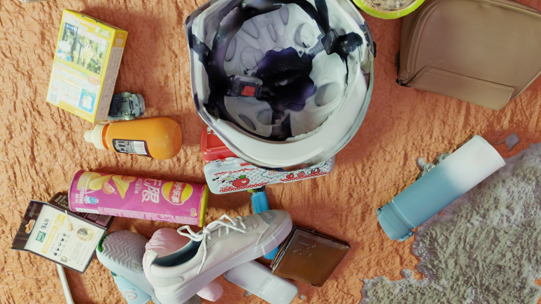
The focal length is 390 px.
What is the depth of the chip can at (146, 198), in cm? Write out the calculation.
Opposite edges: (68, 190), (206, 205)
Real span across the view ≈ 22.8 cm
Apparent span = √((206 − 68)² + (205 − 190)²) = 139 px
Depth = focal length × real span / apparent span = 390 × 22.8 / 139 = 64.0 cm
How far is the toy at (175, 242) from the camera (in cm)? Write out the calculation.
Opposite edges: (142, 261), (223, 290)
Real span across the view ≈ 14.9 cm
Apparent span = √((223 − 142)² + (290 − 261)²) = 86 px
Depth = focal length × real span / apparent span = 390 × 14.9 / 86 = 67.6 cm
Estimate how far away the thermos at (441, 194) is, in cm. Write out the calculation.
Opposite edges: (383, 230), (493, 147)
Real span across the view ≈ 23.3 cm
Apparent span = √((493 − 383)² + (230 − 147)²) = 138 px
Depth = focal length × real span / apparent span = 390 × 23.3 / 138 = 65.8 cm
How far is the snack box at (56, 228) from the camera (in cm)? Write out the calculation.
Opposite edges: (23, 213), (98, 244)
Real span across the view ≈ 13.9 cm
Apparent span = √((98 − 23)² + (244 − 213)²) = 81 px
Depth = focal length × real span / apparent span = 390 × 13.9 / 81 = 66.9 cm
